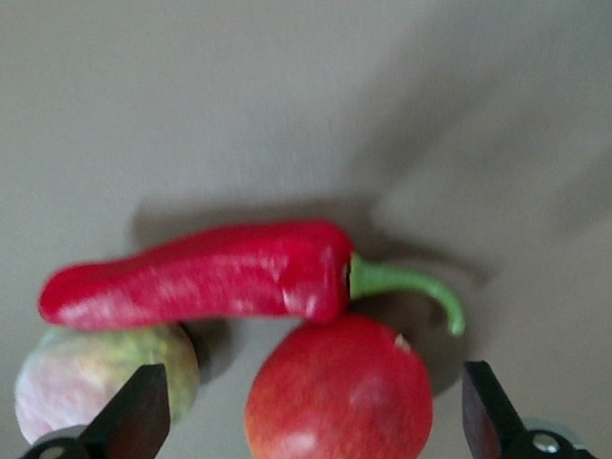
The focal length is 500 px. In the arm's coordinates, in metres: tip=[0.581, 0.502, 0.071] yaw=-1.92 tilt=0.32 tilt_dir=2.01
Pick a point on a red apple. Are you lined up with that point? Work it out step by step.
Red apple: pixel (338, 407)
Spot straight below the gripper: (342, 311)
Gap right in the image ≈ 0.006 m
Gap up in the image ≈ -0.019 m
Image right, in the arm's axes = (cos(yaw), sin(yaw)) = (cos(-1.92), sin(-1.92)) = (-0.342, -0.940)
Image up, in the arm's axes = (-sin(yaw), cos(yaw)) = (0.940, -0.342)
Move = gap right * image right + gap up * image up = 0.006 * (-0.342, -0.940) + (-0.019) * (0.940, -0.342) = (-0.020, 0.001) m
Goal = tip + move = (0.581, 0.502) + (-0.020, 0.001) = (0.561, 0.503) m
Distance to move = sqrt((-0.020)^2 + 0.001^2) = 0.02002 m
Lined up (within 0.02 m)? 0.02002 >= 0.02, so no
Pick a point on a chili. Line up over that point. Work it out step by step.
Chili: pixel (301, 269)
Spot straight below the gripper: (342, 311)
Gap right in the image ≈ -0.015 m
Gap up in the image ≈ 0.018 m
Image right, in the arm's axes = (cos(yaw), sin(yaw)) = (cos(-1.92), sin(-1.92)) = (-0.342, -0.940)
Image up, in the arm's axes = (-sin(yaw), cos(yaw)) = (0.940, -0.342)
Move = gap right * image right + gap up * image up = -0.015 * (-0.342, -0.940) + 0.018 * (0.940, -0.342) = (0.022, 0.008) m
Goal = tip + move = (0.581, 0.502) + (0.022, 0.008) = (0.603, 0.510) m
Distance to move = sqrt(0.022^2 + 0.008^2) = 0.023 m
Lined up before moving (within 0.02 m)? 0.023 >= 0.02, so no
